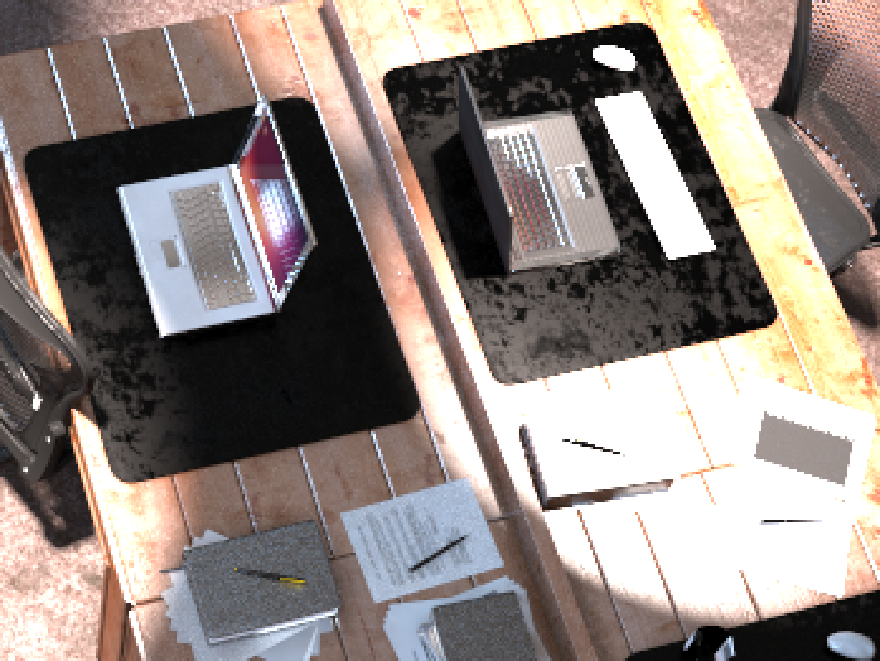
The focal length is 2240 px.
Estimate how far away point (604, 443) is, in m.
4.75
